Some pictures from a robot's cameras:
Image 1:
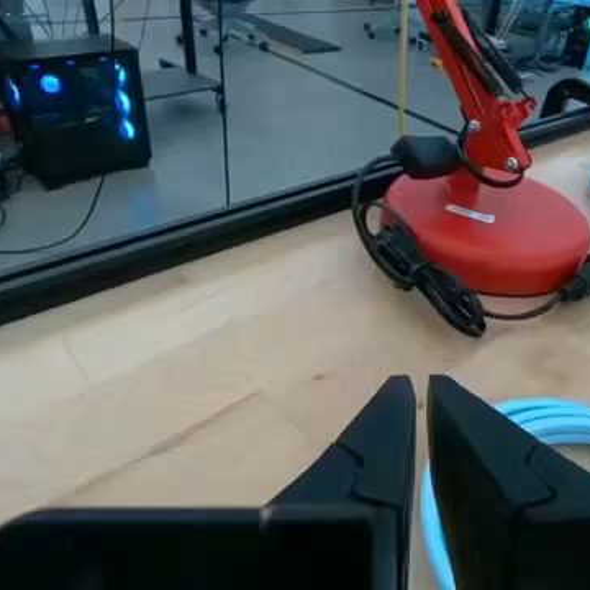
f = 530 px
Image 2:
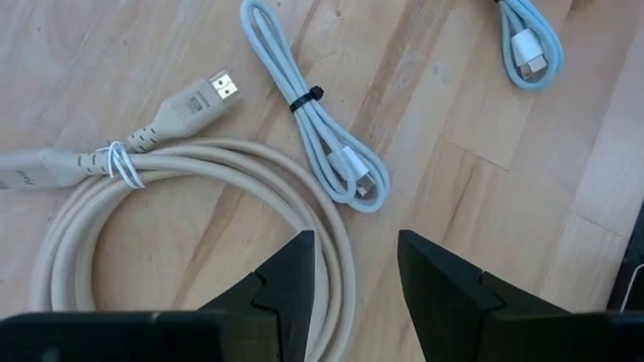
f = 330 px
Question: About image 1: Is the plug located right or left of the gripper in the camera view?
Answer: Right

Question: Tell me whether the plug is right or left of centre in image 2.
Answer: Left

